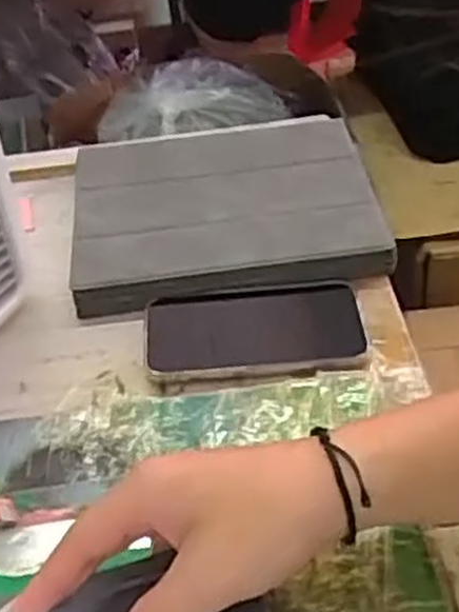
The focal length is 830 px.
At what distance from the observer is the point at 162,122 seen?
4.054 feet

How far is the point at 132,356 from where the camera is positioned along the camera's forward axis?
22.21 inches

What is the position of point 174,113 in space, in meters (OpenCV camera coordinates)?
(-0.084, -0.292, 1.234)

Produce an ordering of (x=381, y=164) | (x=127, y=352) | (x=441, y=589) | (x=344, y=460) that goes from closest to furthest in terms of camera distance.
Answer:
(x=344, y=460), (x=441, y=589), (x=127, y=352), (x=381, y=164)

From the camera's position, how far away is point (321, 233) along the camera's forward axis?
0.602 metres

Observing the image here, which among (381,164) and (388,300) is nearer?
(388,300)

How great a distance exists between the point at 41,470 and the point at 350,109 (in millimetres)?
1063

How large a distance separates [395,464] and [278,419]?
13.9 cm

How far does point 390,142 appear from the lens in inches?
53.96

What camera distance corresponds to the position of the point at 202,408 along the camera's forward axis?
0.519 m

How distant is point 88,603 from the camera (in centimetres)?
41.3

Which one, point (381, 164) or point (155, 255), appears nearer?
point (155, 255)

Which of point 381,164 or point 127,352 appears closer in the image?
point 127,352

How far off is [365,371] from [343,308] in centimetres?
8.3

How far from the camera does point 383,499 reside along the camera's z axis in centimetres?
38.6

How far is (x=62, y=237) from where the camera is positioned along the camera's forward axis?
0.674 metres

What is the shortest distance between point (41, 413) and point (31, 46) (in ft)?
5.084

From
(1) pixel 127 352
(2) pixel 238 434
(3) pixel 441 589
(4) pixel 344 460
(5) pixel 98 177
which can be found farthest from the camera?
(5) pixel 98 177

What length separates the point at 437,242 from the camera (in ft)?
3.900

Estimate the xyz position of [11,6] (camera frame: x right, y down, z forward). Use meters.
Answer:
(-0.481, -0.657, 1.766)

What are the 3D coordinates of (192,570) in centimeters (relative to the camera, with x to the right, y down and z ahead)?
(-1.6, 11.2, 36.8)

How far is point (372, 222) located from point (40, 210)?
0.884 ft

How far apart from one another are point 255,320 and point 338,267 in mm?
72
